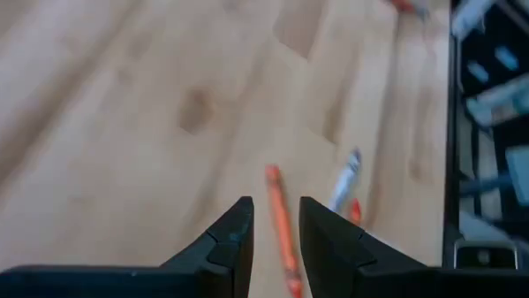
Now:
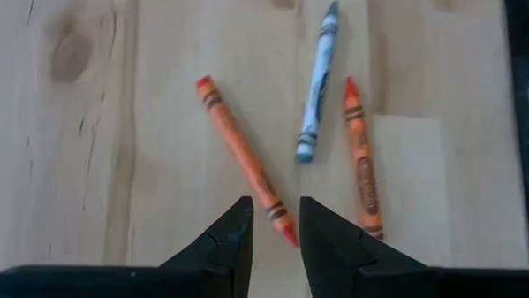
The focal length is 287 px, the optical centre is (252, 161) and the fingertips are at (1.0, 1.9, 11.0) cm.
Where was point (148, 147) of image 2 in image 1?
[223, 198]
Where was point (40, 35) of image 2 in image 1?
[183, 97]
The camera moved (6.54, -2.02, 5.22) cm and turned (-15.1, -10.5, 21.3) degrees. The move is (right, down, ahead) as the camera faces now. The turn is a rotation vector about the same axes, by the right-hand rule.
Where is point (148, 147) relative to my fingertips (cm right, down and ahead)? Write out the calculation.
Same point in image 1: (223, 198)
Lens distortion: small
With the camera's turn undone = (223, 198) rotated by (15.1, 10.5, -21.3) degrees = (276, 122)
Shift in x = 276 − 148 = 128 px
Pixels from centre = 276 − 252 = 24 px
Depth = (focal length × move right − pixels from centre × move ahead) / shift = (287 × 6.54 − 24 × 5.22) / 128 = (1876.98 − 125.28) / 128 = 1751.7 / 128 = 13.7 cm
Right of the camera = (x − centre x) × depth / focal length = (148 − 252) × 13.7 / 287 = -5.0 cm
Down from the camera = (y − centre y) × depth / focal length = (147 − 161) × 13.7 / 287 = -0.7 cm
From the fingertips = (right, down, depth) − fingertips = (-5.0, -0.7, 13.7) − (1.0, 1.9, 11.0) = (-6.0, -2.6, 2.7) cm
Between the fingers? no
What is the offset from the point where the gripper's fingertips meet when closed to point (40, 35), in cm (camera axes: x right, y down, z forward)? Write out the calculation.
Same point in image 1: (183, 97)
Lens distortion: small
With the camera's turn undone = (183, 97) rotated by (15.1, 10.5, -21.3) degrees = (199, 39)
Shift in x = 199 − 40 = 159 px
Pixels from centre = 199 − 252 = -53 px
Depth = (focal length × move right − pixels from centre × move ahead) / shift = (287 × 6.54 − (-53) × 5.22) / 159 = (1876.98 − (-276.66)) / 159 = 2153.64 / 159 = 13.5 cm
Right of the camera ≈ -10.1 cm
Down from the camera ≈ -6.0 cm
From the fingertips = (right, down, depth) − fingertips = (-10.1, -6.0, 13.5) − (1.0, 1.9, 11.0) = (-11.1, -7.9, 2.5) cm
Between the fingers? no
